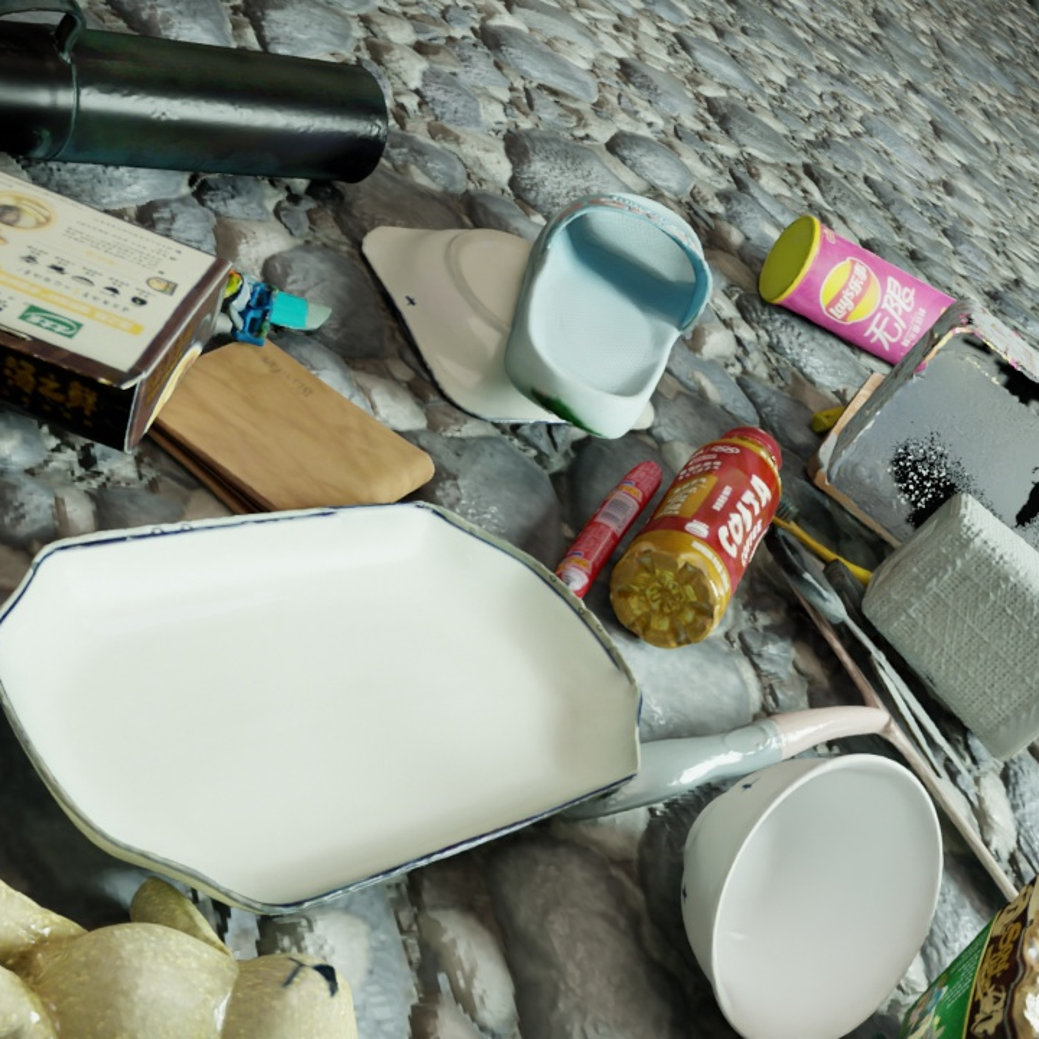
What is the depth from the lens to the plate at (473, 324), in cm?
77.4
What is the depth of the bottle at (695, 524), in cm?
70.1
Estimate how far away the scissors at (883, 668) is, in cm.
71.1
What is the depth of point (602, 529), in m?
0.67
